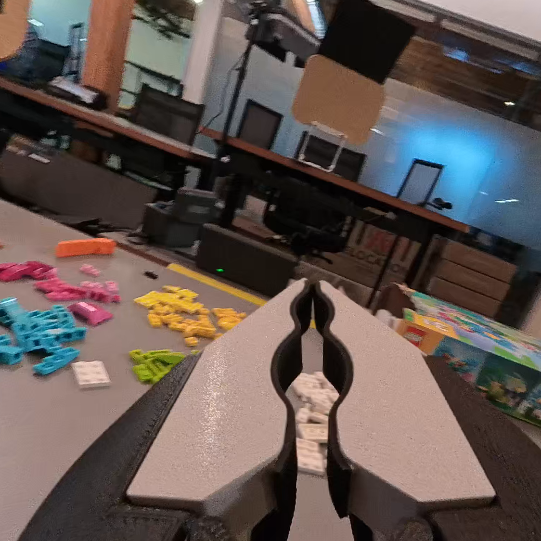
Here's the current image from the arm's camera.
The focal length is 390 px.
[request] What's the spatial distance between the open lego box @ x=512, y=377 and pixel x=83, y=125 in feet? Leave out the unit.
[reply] 7.5
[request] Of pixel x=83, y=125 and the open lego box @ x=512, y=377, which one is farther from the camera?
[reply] pixel x=83, y=125
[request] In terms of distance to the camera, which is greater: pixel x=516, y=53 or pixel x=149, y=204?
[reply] pixel x=516, y=53
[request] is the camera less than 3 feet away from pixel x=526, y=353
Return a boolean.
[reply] true
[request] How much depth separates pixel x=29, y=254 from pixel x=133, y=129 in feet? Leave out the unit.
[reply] 4.8
